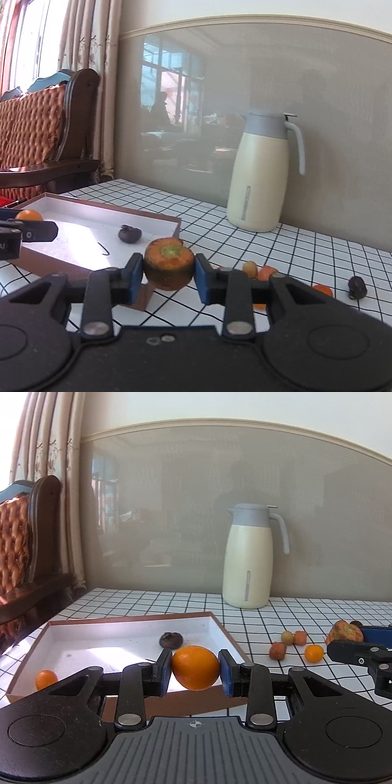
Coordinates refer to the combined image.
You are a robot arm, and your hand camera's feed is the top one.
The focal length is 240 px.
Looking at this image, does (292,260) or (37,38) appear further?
(37,38)

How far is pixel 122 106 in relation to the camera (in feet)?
2.674

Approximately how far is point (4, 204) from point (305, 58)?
1.084 metres

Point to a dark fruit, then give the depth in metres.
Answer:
(357, 287), 0.309 metres

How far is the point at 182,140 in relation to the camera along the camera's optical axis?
73.4 centimetres

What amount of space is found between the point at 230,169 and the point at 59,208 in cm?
45.9

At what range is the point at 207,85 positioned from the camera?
659mm

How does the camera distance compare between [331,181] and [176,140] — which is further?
[176,140]

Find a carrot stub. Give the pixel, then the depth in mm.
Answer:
(169, 262), 127 mm

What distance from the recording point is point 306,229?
1.995ft

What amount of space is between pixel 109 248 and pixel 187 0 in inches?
30.74

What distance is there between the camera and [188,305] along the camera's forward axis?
0.988 feet

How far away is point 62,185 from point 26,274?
491 millimetres

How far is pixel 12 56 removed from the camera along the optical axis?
1390mm

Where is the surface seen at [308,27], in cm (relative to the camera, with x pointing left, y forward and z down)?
(-31.3, 48.2, -44.5)

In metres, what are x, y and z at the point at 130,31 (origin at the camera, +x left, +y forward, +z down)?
(0.219, 0.718, -0.605)

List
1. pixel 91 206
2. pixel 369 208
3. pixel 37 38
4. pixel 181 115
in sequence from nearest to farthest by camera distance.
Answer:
pixel 91 206 < pixel 369 208 < pixel 181 115 < pixel 37 38

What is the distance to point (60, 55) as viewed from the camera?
0.798 m

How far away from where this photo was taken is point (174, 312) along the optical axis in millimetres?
285
